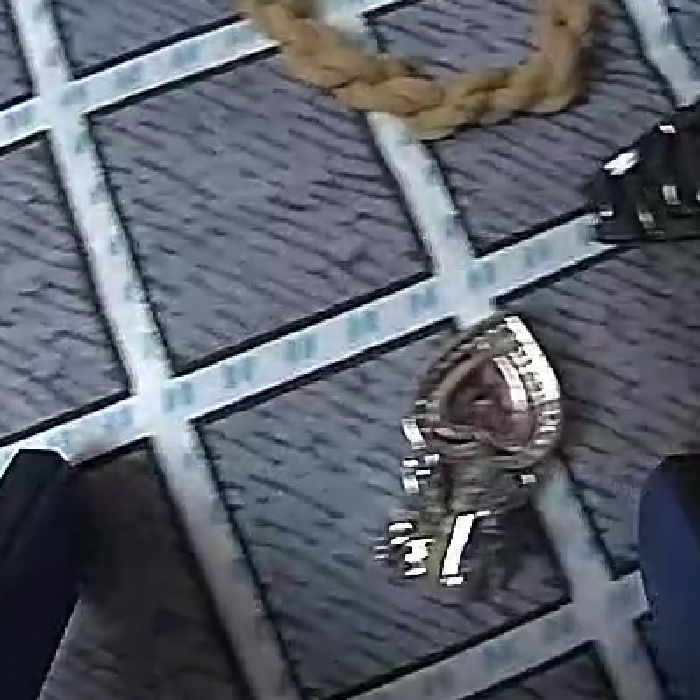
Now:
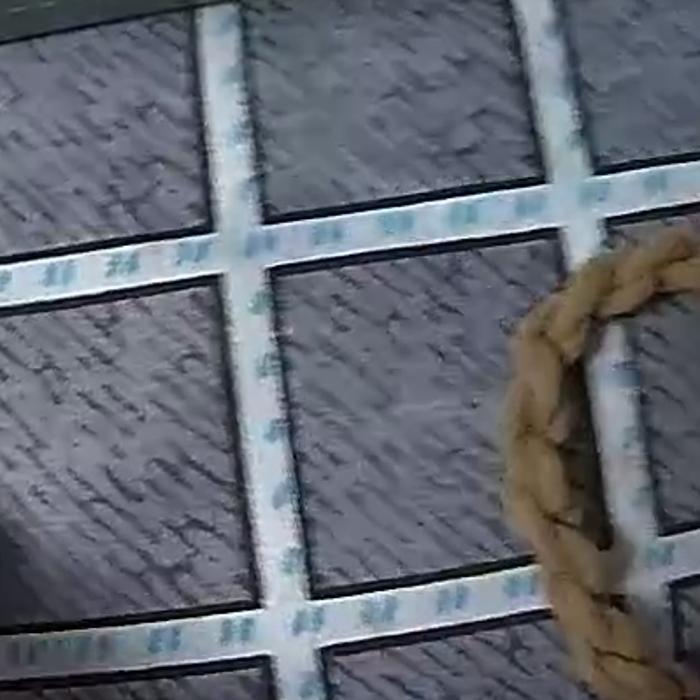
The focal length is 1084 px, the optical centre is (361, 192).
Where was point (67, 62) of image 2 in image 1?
out of view
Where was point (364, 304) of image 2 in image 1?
out of view
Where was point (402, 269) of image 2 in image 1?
out of view
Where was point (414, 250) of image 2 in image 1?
out of view
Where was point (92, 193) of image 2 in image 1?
out of view
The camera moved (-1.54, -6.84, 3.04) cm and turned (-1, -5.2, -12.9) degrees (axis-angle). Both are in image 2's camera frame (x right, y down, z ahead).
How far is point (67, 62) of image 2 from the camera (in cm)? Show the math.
Same point in image 1: out of view, so can't triangulate
Estimated depth ≈ 13.1 cm
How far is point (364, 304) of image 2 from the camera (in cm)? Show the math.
Same point in image 1: out of view, so can't triangulate
Estimated depth ≈ 12.1 cm
